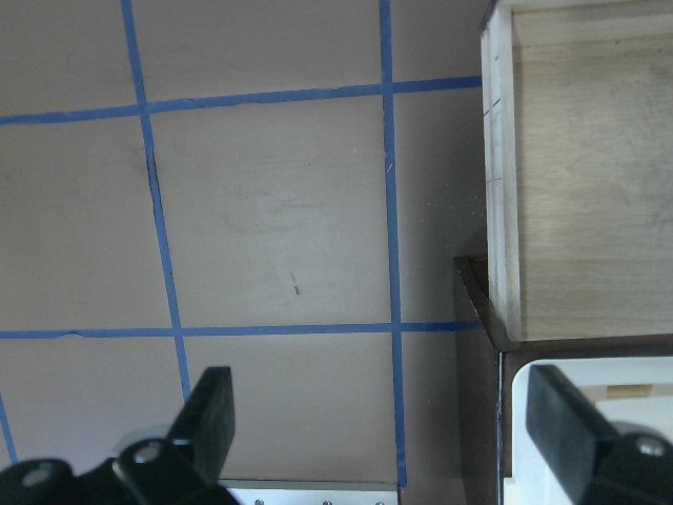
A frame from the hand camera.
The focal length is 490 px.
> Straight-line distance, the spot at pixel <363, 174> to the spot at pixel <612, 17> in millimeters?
238 mm
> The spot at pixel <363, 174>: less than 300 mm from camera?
nope
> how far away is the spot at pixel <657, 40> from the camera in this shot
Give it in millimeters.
336 mm
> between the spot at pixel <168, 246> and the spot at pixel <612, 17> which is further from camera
the spot at pixel <168, 246>
